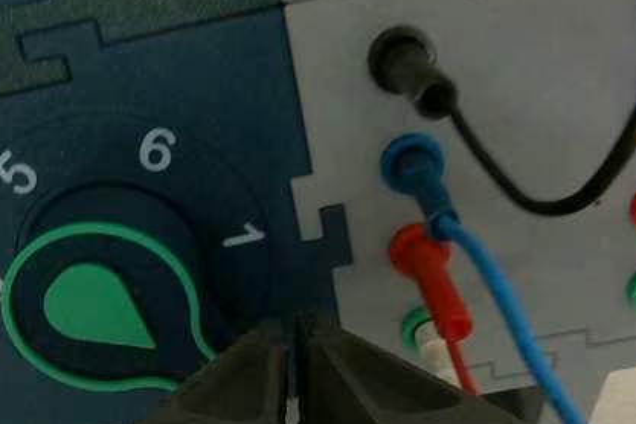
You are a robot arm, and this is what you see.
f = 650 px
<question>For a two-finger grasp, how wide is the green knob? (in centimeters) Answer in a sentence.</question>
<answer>Measured across, the green knob comes to 1.9 cm.</answer>
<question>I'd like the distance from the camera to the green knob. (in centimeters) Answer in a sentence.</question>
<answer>The camera sees the green knob at a depth of 13.5 cm.</answer>
